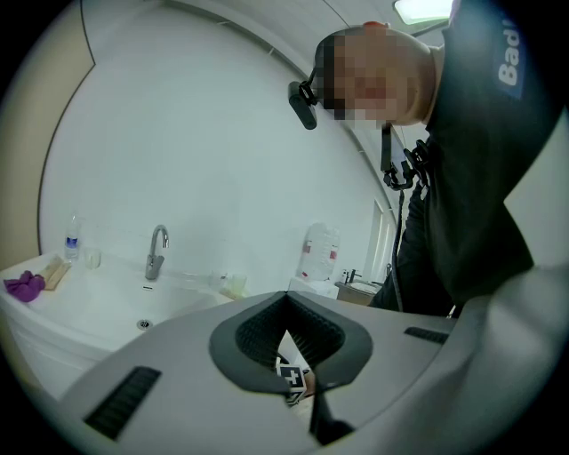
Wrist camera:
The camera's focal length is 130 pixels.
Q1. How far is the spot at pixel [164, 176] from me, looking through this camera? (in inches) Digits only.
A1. 18.8

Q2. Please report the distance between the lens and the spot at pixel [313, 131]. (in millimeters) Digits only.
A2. 1093

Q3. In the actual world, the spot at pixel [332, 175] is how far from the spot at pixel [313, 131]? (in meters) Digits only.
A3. 0.468

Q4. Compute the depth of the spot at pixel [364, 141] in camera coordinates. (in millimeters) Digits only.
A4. 1646

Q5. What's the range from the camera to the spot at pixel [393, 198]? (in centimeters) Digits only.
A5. 247.9

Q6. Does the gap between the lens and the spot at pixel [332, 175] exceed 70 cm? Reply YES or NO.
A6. YES

